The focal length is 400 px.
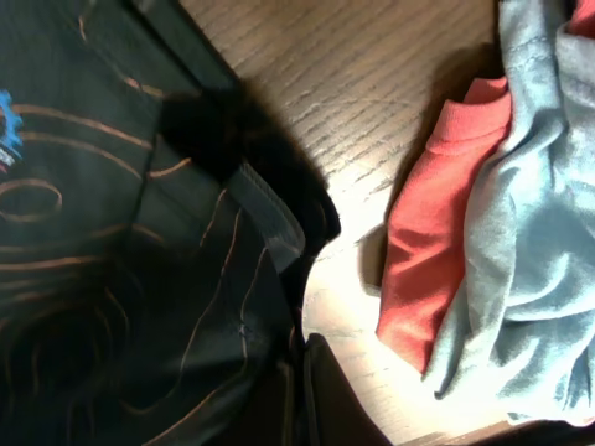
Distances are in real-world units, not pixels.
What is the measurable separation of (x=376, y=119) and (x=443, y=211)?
1.77 inches

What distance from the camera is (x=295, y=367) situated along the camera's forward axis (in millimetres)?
84

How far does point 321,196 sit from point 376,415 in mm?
167

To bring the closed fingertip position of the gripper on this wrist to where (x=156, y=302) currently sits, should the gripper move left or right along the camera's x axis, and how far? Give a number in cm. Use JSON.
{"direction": "left", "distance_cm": 6.0}

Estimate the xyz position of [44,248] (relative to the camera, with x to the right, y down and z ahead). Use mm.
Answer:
(-99, 10, 155)

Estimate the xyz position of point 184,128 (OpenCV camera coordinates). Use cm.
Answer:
(-3.9, -3.2, 13.6)

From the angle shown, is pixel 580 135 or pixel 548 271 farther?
pixel 548 271

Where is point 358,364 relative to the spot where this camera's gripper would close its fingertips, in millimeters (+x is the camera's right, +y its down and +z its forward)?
(34, 43, 126)

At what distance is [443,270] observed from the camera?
0.525ft

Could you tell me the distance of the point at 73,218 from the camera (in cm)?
15.1

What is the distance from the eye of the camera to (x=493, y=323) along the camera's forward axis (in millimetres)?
147

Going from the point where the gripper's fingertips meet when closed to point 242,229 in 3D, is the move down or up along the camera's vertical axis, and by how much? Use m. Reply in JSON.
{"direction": "up", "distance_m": 0.032}

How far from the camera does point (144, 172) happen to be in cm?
14.5

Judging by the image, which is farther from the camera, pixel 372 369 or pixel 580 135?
pixel 372 369

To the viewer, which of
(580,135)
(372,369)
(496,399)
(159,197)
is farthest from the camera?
(372,369)

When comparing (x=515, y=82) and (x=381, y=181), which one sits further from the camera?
(x=381, y=181)

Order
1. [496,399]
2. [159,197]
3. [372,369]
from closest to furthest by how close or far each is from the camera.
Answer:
1. [159,197]
2. [496,399]
3. [372,369]

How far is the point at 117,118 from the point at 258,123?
47mm

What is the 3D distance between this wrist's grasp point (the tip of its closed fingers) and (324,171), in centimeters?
7.8

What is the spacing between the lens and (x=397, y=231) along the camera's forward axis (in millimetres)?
161

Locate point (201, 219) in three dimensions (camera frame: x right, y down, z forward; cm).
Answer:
(-3.7, -0.1, 15.3)

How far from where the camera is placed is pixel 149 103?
13.1 cm

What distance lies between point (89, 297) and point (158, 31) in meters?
0.114

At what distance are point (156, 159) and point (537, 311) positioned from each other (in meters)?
0.157

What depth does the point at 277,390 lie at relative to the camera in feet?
0.220

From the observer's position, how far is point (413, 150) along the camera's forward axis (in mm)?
149

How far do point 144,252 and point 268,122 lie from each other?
7.4 cm
